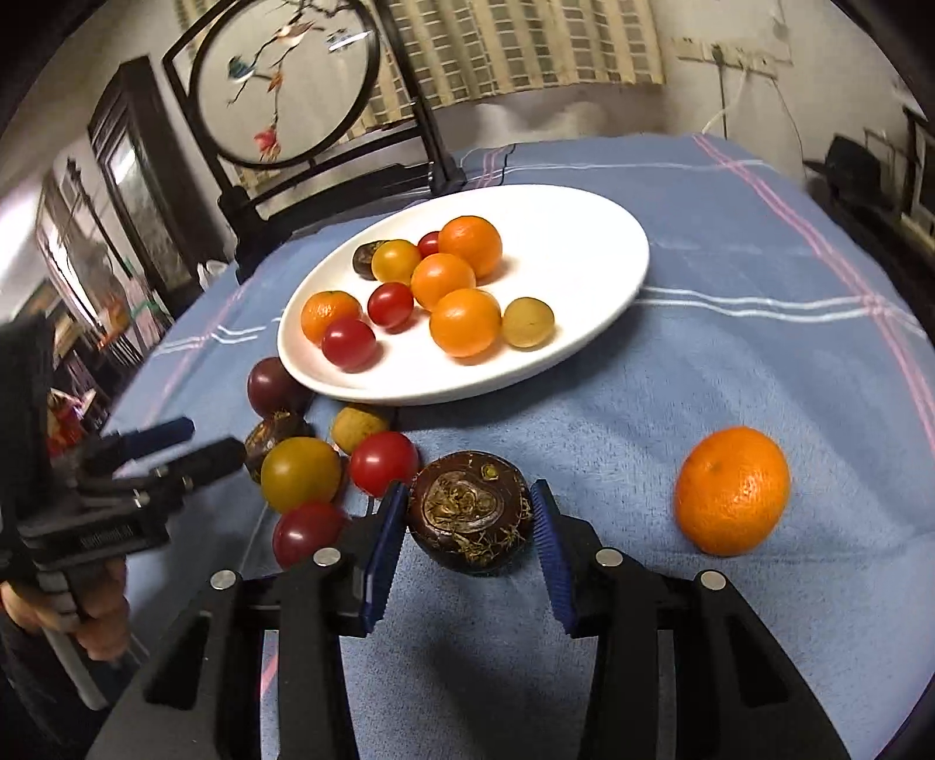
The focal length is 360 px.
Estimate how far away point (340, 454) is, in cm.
18.1
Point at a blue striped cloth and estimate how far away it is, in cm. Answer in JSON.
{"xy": [761, 320], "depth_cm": 15.7}
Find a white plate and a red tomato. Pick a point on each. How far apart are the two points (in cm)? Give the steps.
White plate: pixel (576, 252), depth ≈ 23.1 cm
Red tomato: pixel (387, 458), depth ≈ 14.3 cm
Difference in the image plane ≈ 16.7 cm
Depth difference = 23.1 − 14.3 = 8.8 cm
Straight-line distance = √(difference in the image plane² + depth difference²) = √(16.7² + 8.8²) = 18.9 cm
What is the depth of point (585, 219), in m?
0.239
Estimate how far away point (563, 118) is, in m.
0.781
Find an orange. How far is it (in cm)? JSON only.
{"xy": [731, 489], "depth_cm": 8.4}
